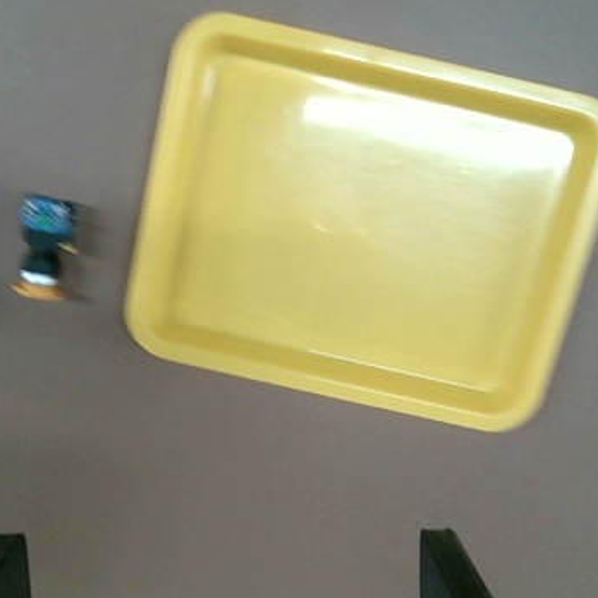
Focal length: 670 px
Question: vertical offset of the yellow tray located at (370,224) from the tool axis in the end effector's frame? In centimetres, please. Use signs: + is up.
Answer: 7.7

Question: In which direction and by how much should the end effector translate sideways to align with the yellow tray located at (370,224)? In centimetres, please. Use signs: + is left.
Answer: -9.5

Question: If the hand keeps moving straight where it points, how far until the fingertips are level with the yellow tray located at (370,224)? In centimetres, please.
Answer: 37.3

